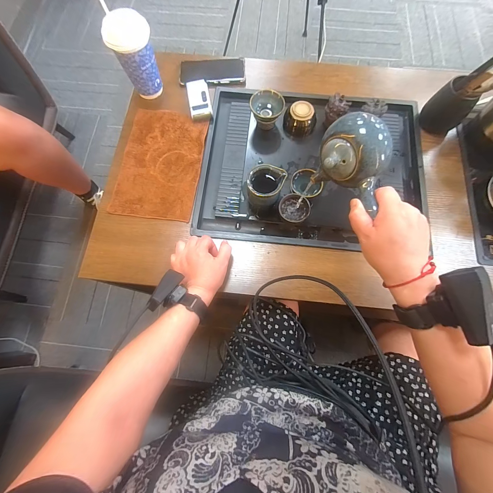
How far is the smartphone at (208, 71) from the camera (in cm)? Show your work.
Opposite edges: (179, 73), (245, 70)
Physical size parallel to the image plane ≈ 16.1 cm
Apparent size = √((245 − 179)² + (73 − 70)²) = 66 px
Focal length ≈ 250 px
Distance = focal length × physical size ÷ apparent size = 250 × 16.1 ÷ 66 = 61.0 cm
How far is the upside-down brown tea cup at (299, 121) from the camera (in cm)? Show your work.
Opposite edges: (299, 100), (299, 138)
Physical size parallel to the image plane ≈ 8.6 cm
Apparent size = 138 − 100 = 38 px
Distance = focal length × physical size ÷ apparent size = 250 × 8.6 ÷ 38 = 56.6 cm
